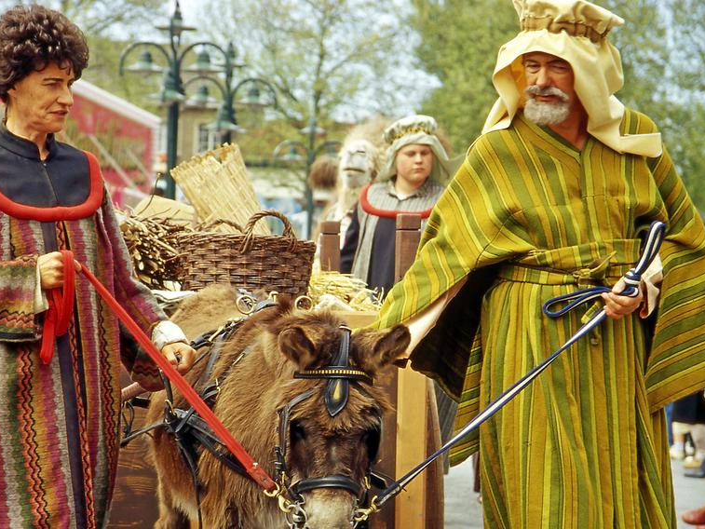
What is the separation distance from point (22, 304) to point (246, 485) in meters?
1.16

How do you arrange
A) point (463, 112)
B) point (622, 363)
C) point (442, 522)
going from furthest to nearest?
point (463, 112), point (442, 522), point (622, 363)

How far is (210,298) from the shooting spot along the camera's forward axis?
5.75 metres

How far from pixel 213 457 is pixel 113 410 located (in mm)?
664

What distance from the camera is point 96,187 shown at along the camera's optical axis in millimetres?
4224

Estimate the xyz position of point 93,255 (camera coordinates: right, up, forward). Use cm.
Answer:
(-83, 3, 417)

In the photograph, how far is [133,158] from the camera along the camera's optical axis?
2593 centimetres

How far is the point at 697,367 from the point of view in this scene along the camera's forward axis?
4.97 meters

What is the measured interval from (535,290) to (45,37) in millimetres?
1931

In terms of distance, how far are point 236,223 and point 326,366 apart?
240 cm

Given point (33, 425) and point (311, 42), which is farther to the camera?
point (311, 42)

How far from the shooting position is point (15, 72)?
13.2 feet

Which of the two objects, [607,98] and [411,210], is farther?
[411,210]

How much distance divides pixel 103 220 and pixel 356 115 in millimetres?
27893

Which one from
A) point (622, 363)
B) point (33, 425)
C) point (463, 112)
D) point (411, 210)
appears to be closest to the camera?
point (33, 425)

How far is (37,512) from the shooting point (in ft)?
13.0

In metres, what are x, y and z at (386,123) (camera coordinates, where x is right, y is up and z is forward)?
(0.32, 1.33, 12.26)

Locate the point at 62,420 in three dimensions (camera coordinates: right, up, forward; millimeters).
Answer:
(-899, -484, 4020)

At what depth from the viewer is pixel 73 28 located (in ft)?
13.7

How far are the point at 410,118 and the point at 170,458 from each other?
433 cm

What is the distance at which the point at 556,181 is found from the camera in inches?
187

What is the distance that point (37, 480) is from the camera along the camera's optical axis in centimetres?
396

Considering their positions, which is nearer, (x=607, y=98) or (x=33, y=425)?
(x=33, y=425)
